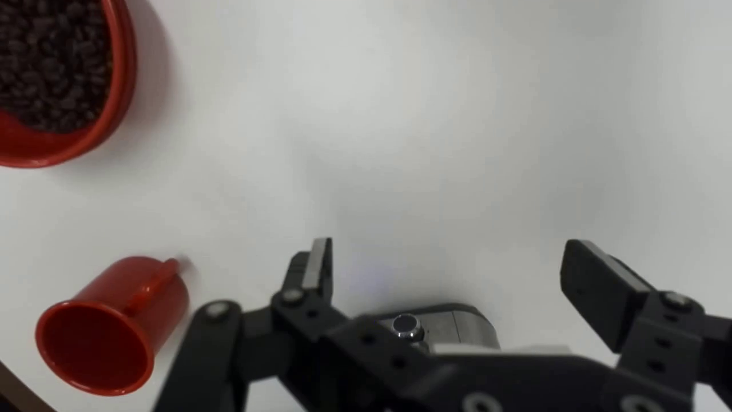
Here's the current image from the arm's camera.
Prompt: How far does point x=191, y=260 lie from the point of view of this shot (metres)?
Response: 0.390

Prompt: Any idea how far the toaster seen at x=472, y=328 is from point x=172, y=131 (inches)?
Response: 11.5

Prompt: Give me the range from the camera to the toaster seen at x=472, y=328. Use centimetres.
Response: 34.4

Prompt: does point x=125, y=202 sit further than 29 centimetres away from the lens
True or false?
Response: True.

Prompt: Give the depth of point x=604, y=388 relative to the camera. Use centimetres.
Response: 7.9

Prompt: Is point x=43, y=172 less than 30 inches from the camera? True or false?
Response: True.

